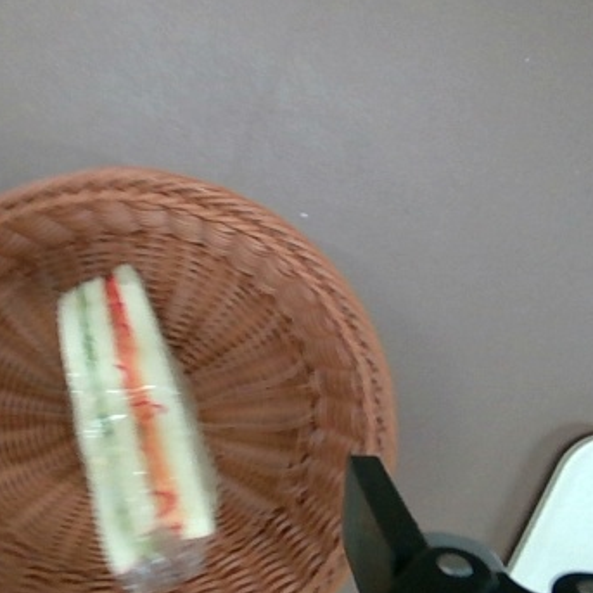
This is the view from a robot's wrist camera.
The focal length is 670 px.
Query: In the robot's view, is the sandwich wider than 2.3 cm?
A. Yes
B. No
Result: A
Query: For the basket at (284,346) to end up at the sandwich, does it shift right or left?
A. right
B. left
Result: B
